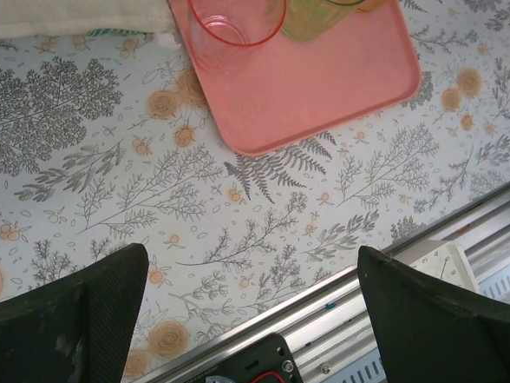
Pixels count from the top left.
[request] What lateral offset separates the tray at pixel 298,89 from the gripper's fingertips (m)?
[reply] Right 0.05 meters
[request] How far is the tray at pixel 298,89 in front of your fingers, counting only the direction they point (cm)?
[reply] 27 centimeters
